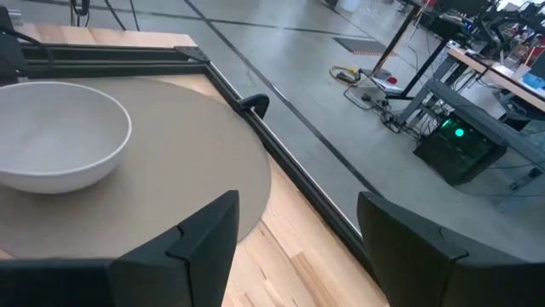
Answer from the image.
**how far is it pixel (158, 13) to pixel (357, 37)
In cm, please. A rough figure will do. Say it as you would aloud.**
Three hundred twelve centimetres.

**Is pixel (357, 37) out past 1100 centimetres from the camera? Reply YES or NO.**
NO.

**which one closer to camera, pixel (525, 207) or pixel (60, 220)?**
Pixel (60, 220).

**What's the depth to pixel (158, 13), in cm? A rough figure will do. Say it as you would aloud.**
Two hundred seventy-six centimetres.

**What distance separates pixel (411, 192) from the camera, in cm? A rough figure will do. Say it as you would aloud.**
Two hundred seven centimetres.

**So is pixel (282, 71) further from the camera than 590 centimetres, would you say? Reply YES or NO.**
NO.

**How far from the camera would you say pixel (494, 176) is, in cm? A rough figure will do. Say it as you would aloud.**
Two hundred seventy centimetres.

